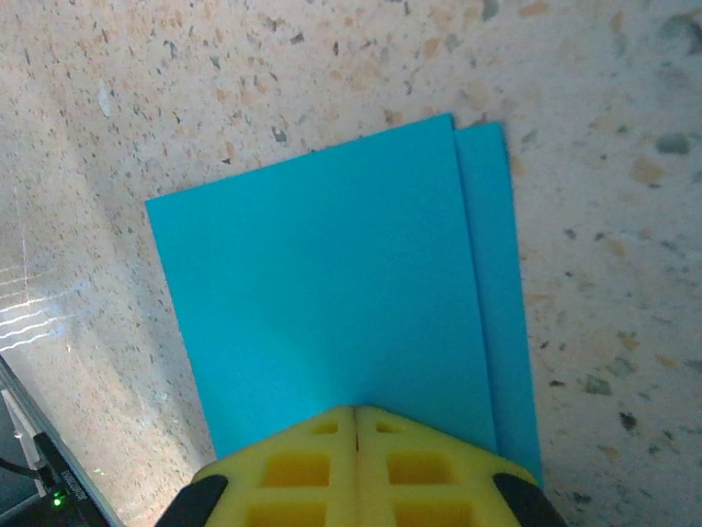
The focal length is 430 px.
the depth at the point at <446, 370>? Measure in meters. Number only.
0.074
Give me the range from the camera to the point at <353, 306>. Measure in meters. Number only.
0.085
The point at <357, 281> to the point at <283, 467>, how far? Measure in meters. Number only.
0.035
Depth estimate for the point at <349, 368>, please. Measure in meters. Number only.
0.090
